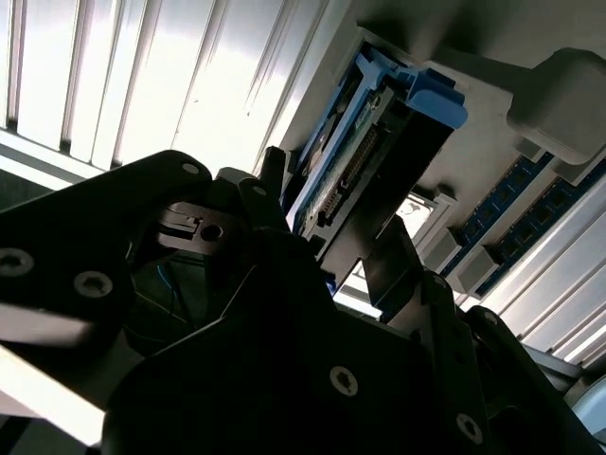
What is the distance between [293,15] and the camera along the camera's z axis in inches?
9.28

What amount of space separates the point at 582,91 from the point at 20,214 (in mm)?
152

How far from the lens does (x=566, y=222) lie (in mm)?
300

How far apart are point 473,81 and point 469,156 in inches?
4.11

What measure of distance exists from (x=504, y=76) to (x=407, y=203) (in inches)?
5.49

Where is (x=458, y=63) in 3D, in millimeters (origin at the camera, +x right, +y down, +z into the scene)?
(82, -84, 193)

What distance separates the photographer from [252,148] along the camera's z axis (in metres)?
0.282

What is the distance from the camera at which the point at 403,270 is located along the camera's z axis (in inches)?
4.77

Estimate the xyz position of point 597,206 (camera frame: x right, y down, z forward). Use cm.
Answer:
(23.3, -1.6, 29.2)

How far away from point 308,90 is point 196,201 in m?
0.176

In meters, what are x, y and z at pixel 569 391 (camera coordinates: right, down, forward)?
(0.278, 0.172, 0.385)

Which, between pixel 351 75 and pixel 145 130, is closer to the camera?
pixel 351 75

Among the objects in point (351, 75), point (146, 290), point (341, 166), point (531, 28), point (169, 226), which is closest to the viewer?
point (169, 226)

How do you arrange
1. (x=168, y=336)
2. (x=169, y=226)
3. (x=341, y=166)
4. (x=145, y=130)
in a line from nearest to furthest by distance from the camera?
1. (x=169, y=226)
2. (x=341, y=166)
3. (x=145, y=130)
4. (x=168, y=336)

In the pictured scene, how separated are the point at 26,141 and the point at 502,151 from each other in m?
0.355

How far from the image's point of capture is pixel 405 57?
0.779 feet

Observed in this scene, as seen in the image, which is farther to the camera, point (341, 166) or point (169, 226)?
point (341, 166)

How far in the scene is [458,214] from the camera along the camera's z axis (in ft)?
0.961

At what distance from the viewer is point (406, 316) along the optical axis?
0.365 feet

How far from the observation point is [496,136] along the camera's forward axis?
0.262 metres

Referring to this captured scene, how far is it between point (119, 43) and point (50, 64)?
0.054m

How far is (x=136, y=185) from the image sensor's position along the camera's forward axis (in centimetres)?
9.0

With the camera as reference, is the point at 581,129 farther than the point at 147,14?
No
